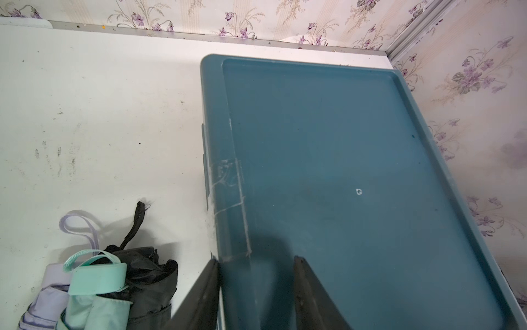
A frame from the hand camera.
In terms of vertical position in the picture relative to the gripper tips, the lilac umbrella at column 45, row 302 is further down.
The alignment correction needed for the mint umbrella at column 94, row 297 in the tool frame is 0.17 meters left and 0.11 meters down.
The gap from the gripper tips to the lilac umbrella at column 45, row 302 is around 0.28 meters.
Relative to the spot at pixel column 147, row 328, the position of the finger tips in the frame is higher.
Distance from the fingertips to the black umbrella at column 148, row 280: 0.19 meters.
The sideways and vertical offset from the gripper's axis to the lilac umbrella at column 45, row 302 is 0.24 meters left and 0.13 meters down.
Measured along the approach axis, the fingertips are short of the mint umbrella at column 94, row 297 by 0.05 meters.
